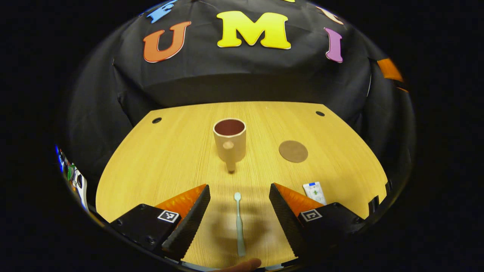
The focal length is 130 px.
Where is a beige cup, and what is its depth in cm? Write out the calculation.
Location: (229, 127)
Edge pixels: (216, 145), (245, 145)
Apparent size = 245 − 216 = 29 px
Actual size ≈ 6.1 cm
Distance from the camera = focal length × actual size ÷ apparent size = 130 × 6.1 ÷ 29 = 27.3 cm
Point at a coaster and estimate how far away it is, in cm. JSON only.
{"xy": [293, 151], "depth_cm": 31.5}
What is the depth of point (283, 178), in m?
0.253
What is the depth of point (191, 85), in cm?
48.4
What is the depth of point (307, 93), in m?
0.547
